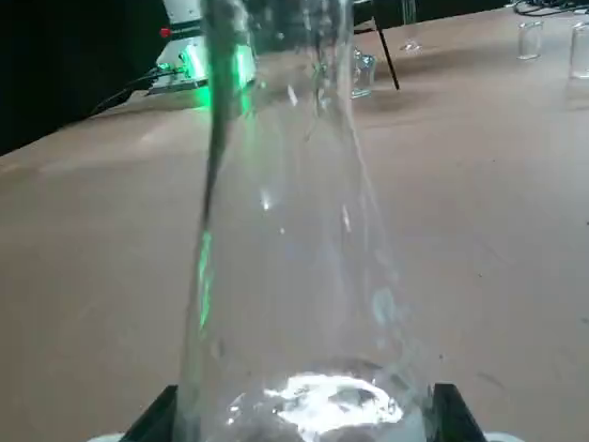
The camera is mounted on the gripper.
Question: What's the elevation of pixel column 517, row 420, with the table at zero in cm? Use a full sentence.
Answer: Measured up from the table, pixel column 517, row 420 is at 0.0 centimetres.

